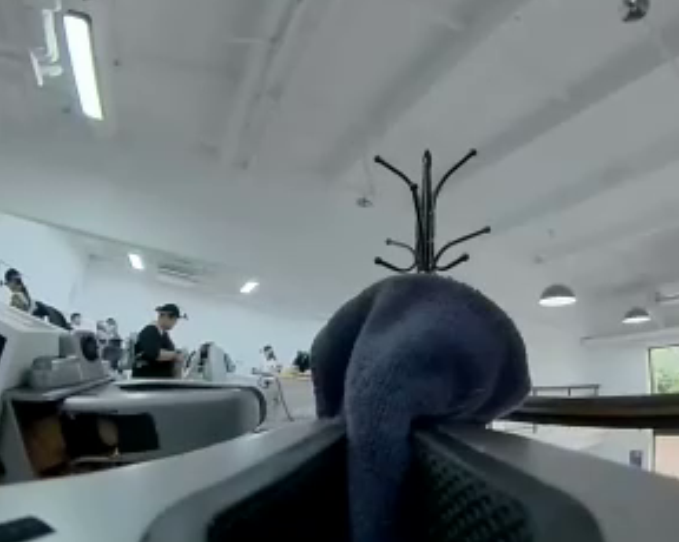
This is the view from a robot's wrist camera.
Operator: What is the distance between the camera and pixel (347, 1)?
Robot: 2.85 m
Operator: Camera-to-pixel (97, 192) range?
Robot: 5.05 m
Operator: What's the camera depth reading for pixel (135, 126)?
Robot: 4.59 m
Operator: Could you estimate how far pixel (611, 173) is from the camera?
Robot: 4.46 m
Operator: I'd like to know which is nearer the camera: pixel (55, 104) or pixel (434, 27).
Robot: pixel (434, 27)
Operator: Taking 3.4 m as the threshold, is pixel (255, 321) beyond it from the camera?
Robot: yep
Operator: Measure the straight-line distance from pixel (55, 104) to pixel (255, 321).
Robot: 4.63 m
